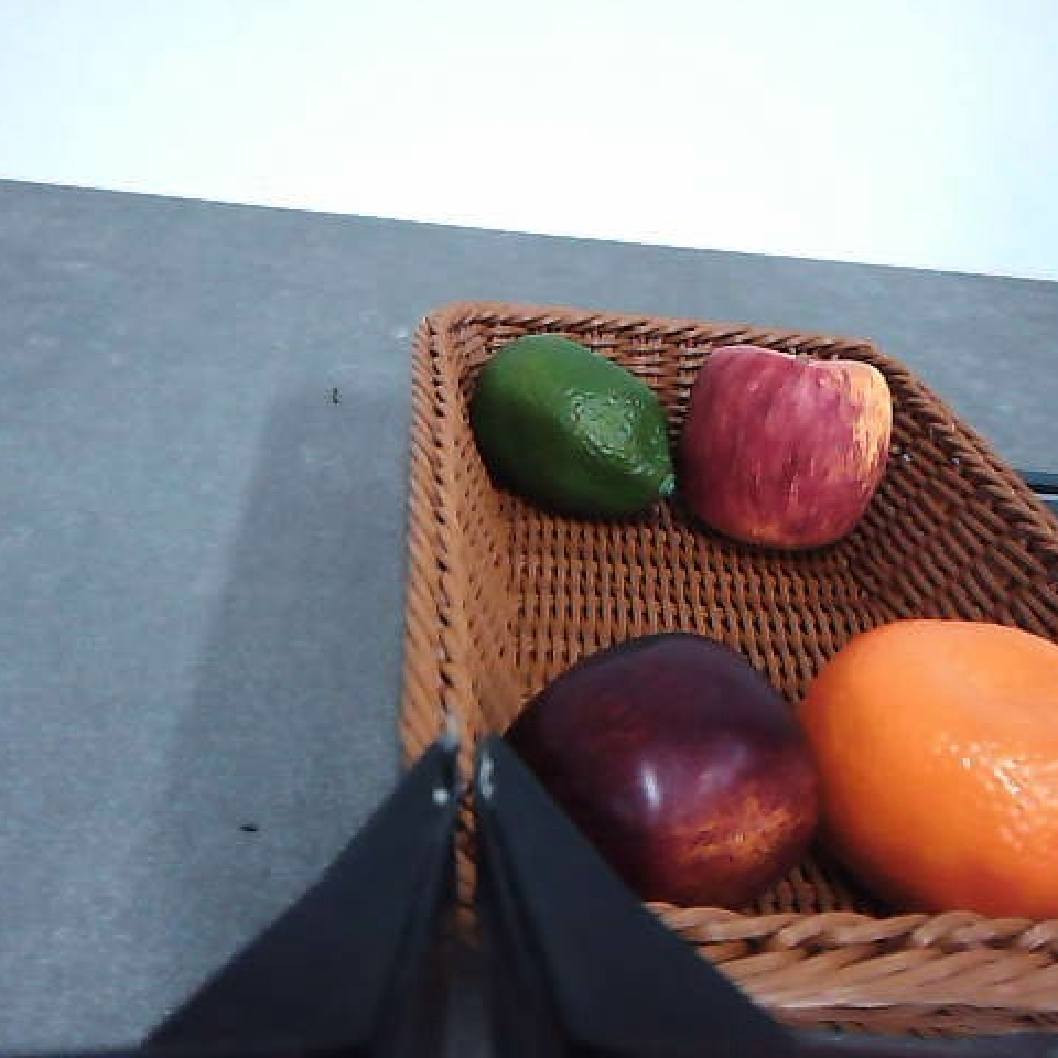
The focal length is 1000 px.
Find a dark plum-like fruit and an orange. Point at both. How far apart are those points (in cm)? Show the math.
Dark plum-like fruit: pixel (679, 763), depth ≈ 19.8 cm
Orange: pixel (977, 763), depth ≈ 20.8 cm
Gap across the image ≈ 6.3 cm
Depth gap = 20.8 − 19.8 = 1.0 cm
Straight-line distance = √(gap across the image² + depth gap²) = √(6.3² + 1.0²) = 6.4 cm
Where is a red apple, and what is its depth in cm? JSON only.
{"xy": [783, 441], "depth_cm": 33.2}
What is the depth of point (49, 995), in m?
0.214
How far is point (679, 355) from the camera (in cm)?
41.0
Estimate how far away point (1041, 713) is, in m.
0.216
